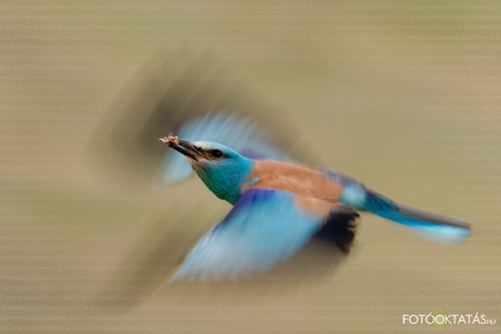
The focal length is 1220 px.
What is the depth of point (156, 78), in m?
1.33
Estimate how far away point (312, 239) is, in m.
1.12
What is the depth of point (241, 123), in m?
1.32
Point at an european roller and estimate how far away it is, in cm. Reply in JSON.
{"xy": [283, 209], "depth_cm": 114.9}
